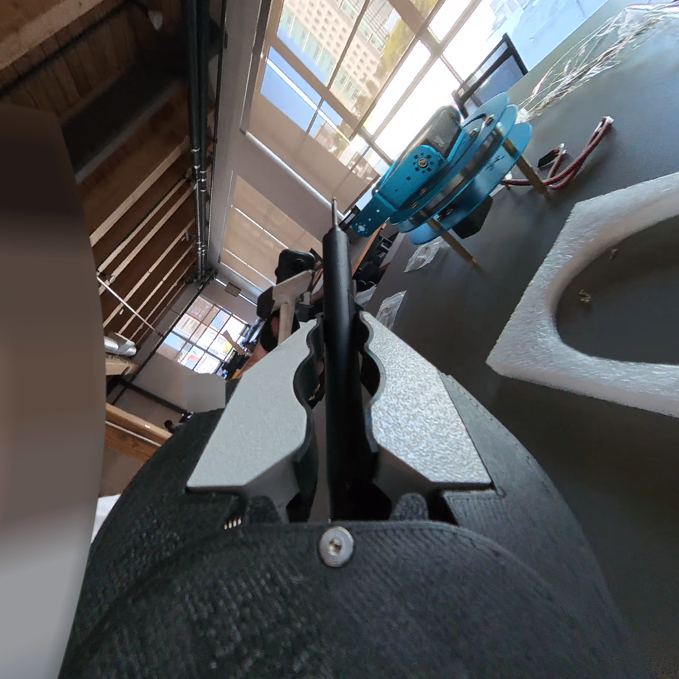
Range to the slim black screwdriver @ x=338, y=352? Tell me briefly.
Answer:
Somewhere near 13.3cm.
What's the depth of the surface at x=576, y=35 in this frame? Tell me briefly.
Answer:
I'd say 37.6cm.
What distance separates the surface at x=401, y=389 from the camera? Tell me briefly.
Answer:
Its depth is about 8.9cm.
